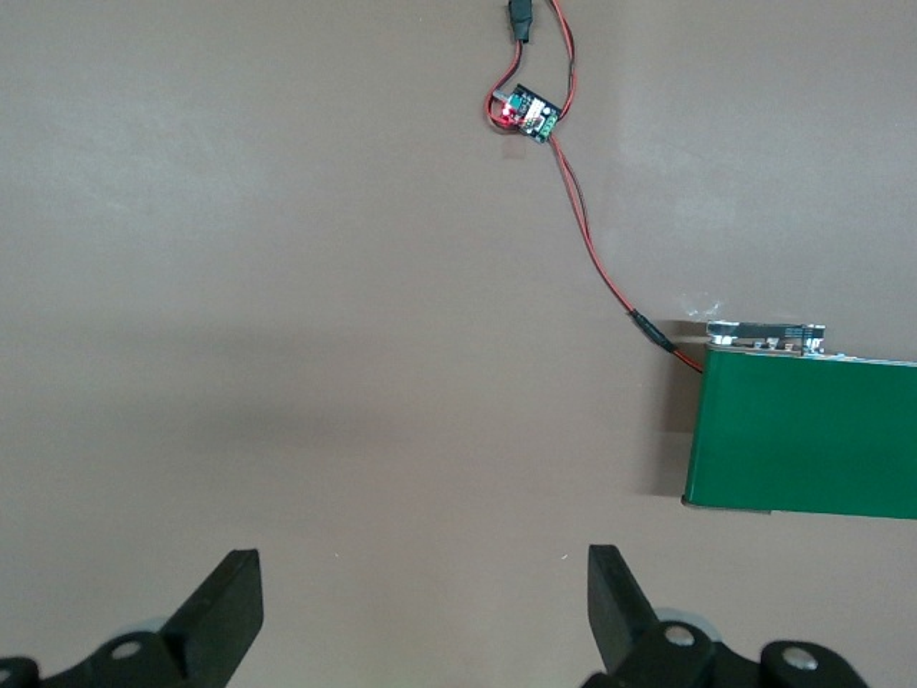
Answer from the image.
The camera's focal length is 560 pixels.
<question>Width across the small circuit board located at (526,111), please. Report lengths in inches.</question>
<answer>1.3</answer>
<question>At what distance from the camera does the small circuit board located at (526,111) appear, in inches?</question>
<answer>20.4</answer>
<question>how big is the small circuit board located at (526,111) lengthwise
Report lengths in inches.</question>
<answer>2.5</answer>
